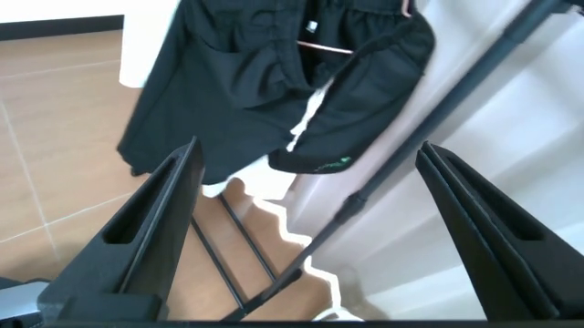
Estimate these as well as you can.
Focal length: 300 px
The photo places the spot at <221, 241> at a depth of 1.247 m.
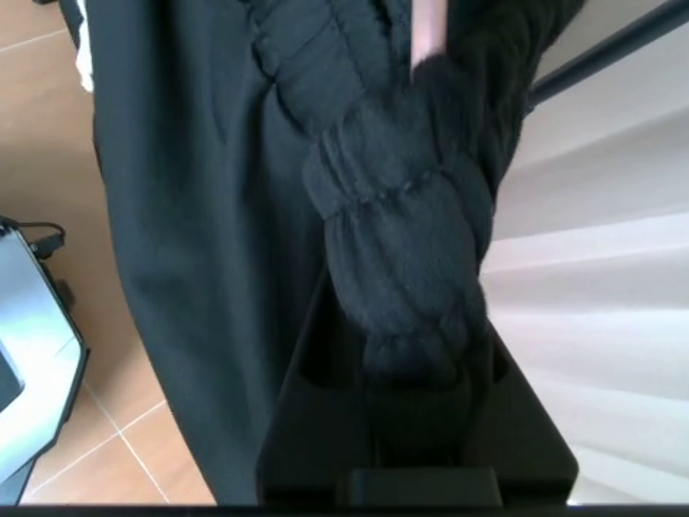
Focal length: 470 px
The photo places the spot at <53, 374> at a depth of 0.740 m.
